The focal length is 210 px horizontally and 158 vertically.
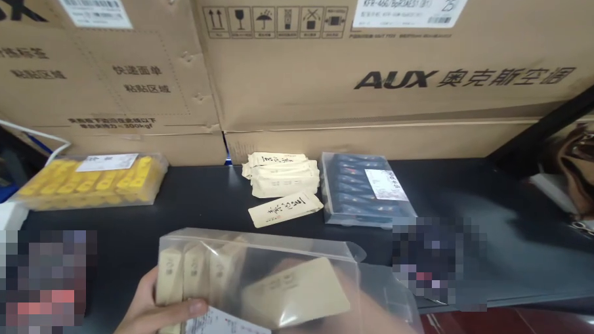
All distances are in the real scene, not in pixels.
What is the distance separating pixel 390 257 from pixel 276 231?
0.663 feet

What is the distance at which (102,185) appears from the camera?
34.5cm

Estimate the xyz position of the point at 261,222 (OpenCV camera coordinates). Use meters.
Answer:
(-0.067, 0.136, 0.371)

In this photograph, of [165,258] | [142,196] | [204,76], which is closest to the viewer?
[165,258]

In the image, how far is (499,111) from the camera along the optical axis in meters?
0.486

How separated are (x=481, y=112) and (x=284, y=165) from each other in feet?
1.417

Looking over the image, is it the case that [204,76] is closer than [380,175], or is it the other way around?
[204,76]

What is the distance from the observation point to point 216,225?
359 millimetres

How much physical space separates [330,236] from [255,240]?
15.8 cm

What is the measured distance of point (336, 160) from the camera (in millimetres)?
477

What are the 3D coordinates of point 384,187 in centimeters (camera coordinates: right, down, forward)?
(16.7, 5.2, 41.7)

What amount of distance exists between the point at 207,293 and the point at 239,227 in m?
0.162

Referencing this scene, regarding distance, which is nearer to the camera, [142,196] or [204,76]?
[204,76]

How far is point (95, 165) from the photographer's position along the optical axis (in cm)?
38.1

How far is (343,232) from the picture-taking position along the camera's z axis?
37.2 cm

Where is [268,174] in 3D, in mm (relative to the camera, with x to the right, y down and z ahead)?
(-58, 21, 415)

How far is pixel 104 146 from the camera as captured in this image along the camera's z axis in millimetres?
397

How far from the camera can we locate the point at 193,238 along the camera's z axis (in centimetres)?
21.8

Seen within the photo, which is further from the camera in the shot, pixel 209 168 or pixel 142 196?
pixel 209 168

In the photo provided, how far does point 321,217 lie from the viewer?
1.308ft

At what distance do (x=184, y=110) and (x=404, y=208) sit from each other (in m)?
0.456

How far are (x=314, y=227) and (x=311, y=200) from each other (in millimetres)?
67

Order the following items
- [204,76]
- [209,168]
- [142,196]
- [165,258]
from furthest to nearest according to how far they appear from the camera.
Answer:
[209,168], [142,196], [204,76], [165,258]
